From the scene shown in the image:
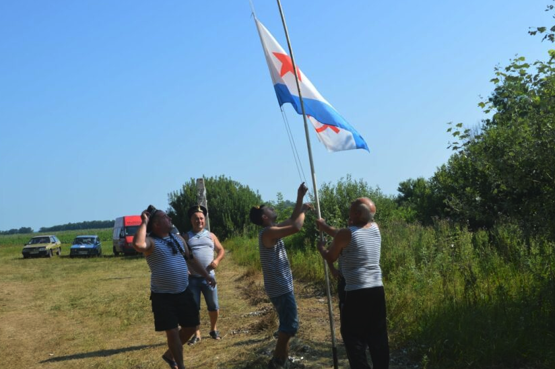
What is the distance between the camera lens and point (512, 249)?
9.33 meters

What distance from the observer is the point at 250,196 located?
33.4m

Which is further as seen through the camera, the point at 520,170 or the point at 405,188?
the point at 405,188

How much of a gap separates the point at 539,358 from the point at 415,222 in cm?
1250

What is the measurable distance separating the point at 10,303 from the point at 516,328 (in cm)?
1356

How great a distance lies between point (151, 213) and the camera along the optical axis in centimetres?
644

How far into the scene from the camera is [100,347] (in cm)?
903

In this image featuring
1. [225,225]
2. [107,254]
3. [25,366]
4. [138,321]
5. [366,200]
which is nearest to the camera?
[366,200]

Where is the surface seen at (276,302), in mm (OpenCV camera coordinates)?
(-10, 1204, 6040)

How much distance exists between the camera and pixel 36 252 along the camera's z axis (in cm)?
3763

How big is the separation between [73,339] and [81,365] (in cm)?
216

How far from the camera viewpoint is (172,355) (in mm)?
6582

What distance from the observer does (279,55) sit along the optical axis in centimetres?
705

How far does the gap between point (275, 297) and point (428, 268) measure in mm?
4701

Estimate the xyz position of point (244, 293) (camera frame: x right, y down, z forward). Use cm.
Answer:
(-73, 245, 1325)

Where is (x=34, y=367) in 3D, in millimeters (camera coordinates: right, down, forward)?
(-3323, 2498, 8130)

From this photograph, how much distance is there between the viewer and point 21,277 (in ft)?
79.0

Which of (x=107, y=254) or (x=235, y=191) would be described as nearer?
(x=235, y=191)

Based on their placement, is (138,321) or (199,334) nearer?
(199,334)

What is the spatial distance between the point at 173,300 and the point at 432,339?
2.87 metres

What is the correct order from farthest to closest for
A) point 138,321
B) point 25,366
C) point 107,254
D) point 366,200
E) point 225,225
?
point 107,254
point 225,225
point 138,321
point 25,366
point 366,200

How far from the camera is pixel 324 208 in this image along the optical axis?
19319mm

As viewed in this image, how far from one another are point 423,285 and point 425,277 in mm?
495
